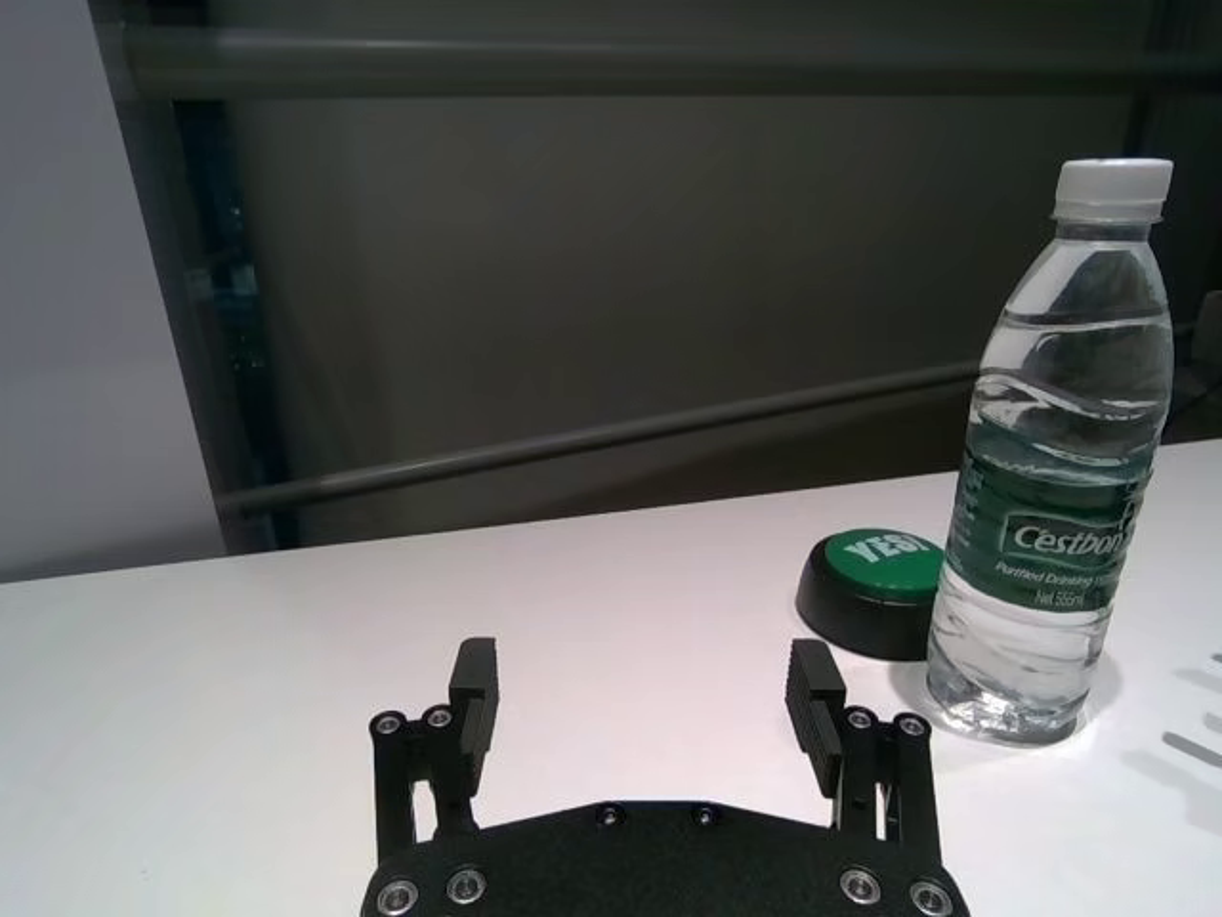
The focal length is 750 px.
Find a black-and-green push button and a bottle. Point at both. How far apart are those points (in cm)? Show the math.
Black-and-green push button: at (867, 587), depth ≈ 37.3 cm
Bottle: at (1072, 396), depth ≈ 25.5 cm
Gap across the image ≈ 9.1 cm
Depth gap = 37.3 − 25.5 = 11.8 cm
Distance = √(gap across the image² + depth gap²) = √(9.1² + 11.8²) = 14.9 cm
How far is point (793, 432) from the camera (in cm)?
116.7
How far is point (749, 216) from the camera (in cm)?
97.8
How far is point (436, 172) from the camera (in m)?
0.823
